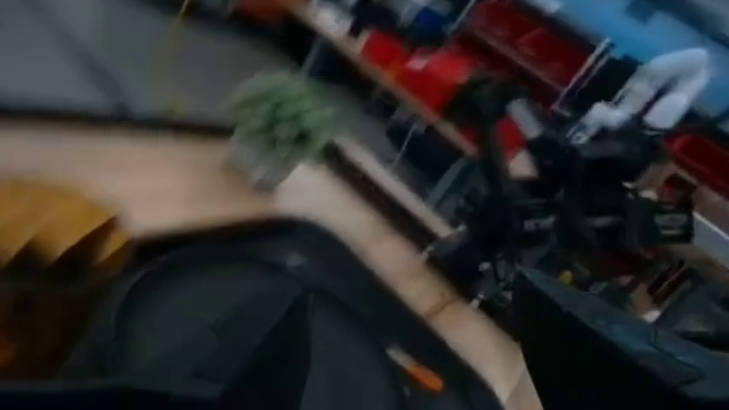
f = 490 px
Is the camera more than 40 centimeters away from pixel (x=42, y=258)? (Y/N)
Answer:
N
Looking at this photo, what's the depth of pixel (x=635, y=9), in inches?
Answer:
158.0 inches
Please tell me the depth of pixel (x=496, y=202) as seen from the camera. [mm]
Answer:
713 millimeters
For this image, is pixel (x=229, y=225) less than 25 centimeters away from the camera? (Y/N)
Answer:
N
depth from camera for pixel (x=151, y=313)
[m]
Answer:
0.383 meters
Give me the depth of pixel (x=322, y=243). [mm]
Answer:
615 millimeters
